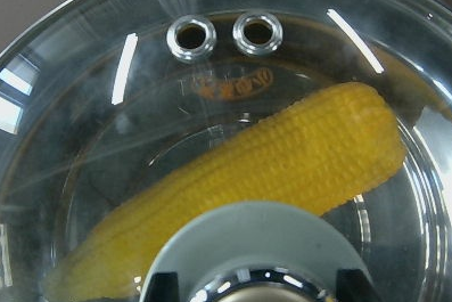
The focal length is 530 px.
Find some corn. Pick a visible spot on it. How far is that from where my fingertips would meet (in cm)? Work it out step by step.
Where the fingertips would meet: pixel (256, 299), depth ≈ 16.0 cm
Corn: pixel (331, 147), depth ≈ 22.6 cm
Forward = object depth − fingertip depth = 22.6 − 16.0 = 6.6 cm
Right of the fingertips ≈ 3.7 cm
Down from the fingertips ≈ -4.0 cm
Distance = √(forward² + right² + down²) = √(6.6² + 3.7² + (-4.0)²) = 8.6 cm
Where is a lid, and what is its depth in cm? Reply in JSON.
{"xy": [182, 50], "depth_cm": 23.6}
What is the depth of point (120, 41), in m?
0.218
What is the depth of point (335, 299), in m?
0.132
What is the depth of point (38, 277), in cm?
22.6
